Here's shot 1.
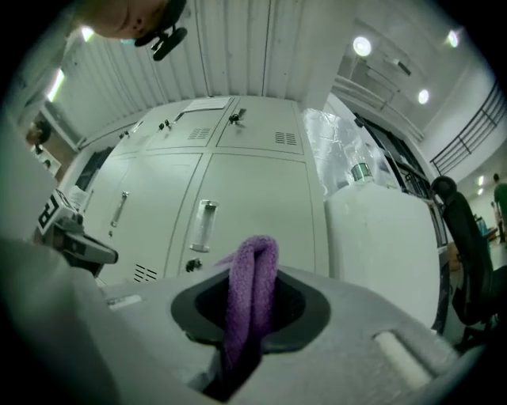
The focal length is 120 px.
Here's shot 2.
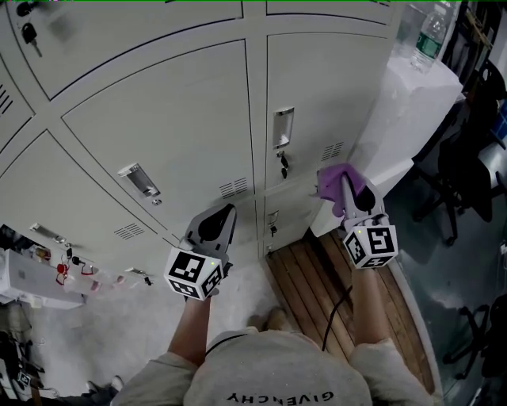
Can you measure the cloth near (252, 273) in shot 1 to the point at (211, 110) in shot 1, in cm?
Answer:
A straight line from the cloth near (252, 273) in shot 1 to the point at (211, 110) in shot 1 would be 62.5 centimetres long.
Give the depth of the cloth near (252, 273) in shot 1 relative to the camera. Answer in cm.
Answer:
The distance from the camera to the cloth near (252, 273) in shot 1 is 7.2 centimetres.
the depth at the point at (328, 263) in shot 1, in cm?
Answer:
The distance from the camera to the point at (328, 263) in shot 1 is 20.2 centimetres.
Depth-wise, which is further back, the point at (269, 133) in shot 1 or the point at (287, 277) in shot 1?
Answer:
Of the point at (269, 133) in shot 1 and the point at (287, 277) in shot 1, the one sitting further away is the point at (269, 133) in shot 1.
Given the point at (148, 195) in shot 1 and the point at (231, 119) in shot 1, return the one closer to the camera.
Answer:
In the depth comparison of the point at (148, 195) in shot 1 and the point at (231, 119) in shot 1, the closer one is the point at (148, 195) in shot 1.
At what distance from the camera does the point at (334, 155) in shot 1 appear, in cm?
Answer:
From where the picture was taken, the point at (334, 155) in shot 1 is about 39.3 centimetres away.
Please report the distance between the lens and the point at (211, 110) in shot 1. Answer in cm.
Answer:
Along the camera's viewing axis, the point at (211, 110) in shot 1 is 44.3 centimetres out.
